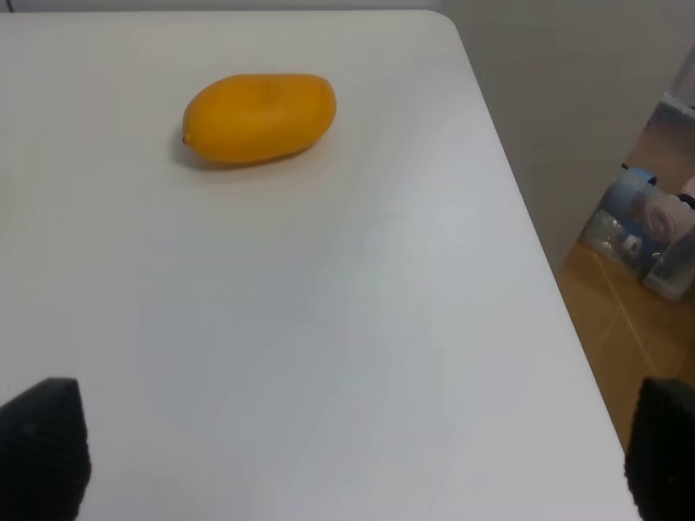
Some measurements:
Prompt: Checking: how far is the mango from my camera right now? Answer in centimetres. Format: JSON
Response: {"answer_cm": 47.0}

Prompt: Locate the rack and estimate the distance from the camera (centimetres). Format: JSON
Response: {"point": null, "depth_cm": null}

